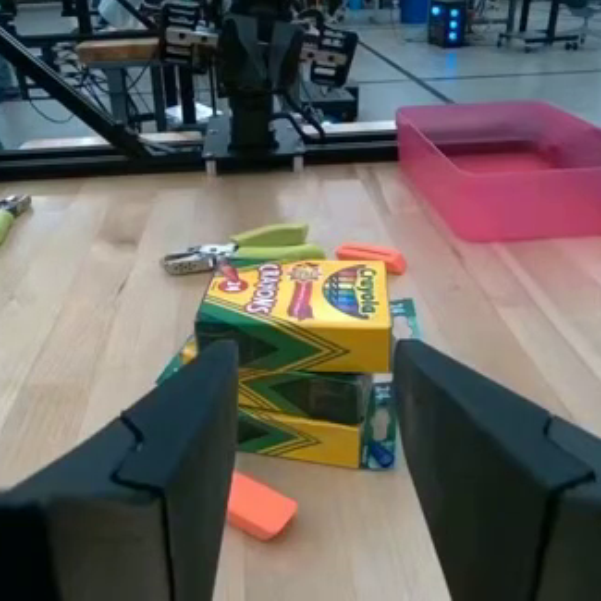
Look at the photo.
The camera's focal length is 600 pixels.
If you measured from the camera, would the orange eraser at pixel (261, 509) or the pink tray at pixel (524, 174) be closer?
the orange eraser
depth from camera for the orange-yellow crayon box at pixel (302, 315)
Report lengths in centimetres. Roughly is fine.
29 cm
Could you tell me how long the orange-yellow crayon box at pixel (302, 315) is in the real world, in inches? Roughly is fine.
4 in
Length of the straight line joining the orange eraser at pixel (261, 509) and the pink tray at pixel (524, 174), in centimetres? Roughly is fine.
36 cm
